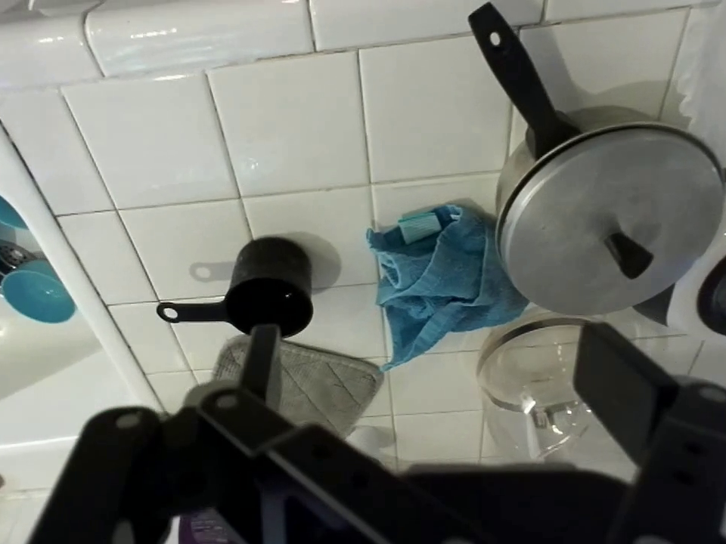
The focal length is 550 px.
Relative to the camera, the black measuring cup seen at column 270, row 283 is deeper than the lidded metal pot seen at column 612, row 219 by 8 centimeters.
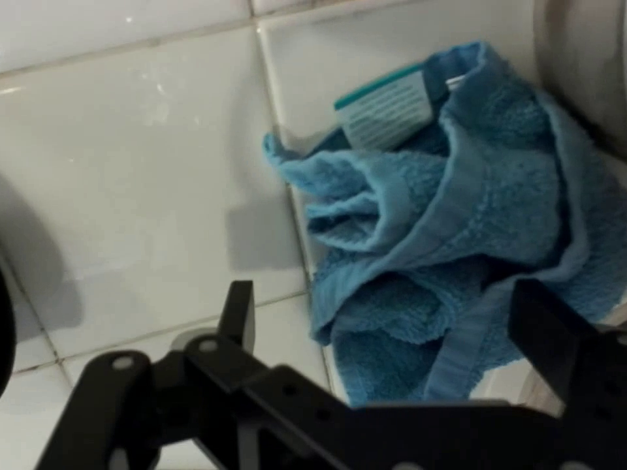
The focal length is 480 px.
Relative to the camera, the white printed tag seen at column 388, row 108 is deeper than the spot at pixel column 400, row 420 by 9 centimeters.
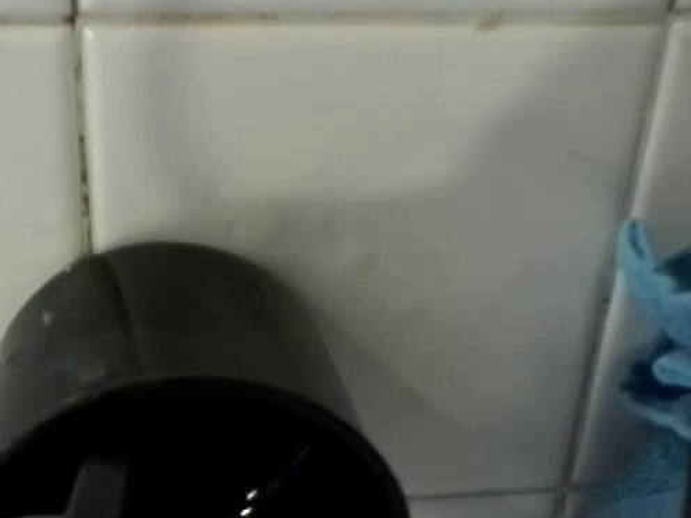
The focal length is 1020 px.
Relative to the camera, the spot at pixel column 431, row 436 is deeper than the spot at pixel column 9, row 166 by 5 centimeters.
